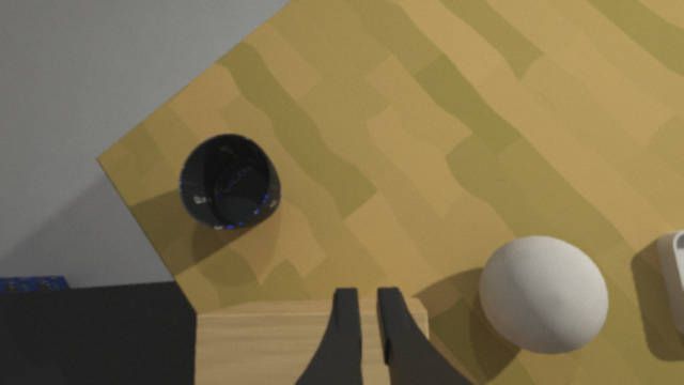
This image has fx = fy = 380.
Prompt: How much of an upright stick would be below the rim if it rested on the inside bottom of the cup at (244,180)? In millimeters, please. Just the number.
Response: 49

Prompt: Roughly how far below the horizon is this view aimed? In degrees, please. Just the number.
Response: 77

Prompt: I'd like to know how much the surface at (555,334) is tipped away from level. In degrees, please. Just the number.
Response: 36

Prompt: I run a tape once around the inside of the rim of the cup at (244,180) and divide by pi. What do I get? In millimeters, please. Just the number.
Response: 60

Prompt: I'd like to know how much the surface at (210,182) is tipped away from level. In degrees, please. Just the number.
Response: 79

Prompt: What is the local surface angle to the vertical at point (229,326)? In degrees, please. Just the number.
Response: 90

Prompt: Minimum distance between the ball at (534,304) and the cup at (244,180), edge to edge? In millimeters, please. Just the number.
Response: 139

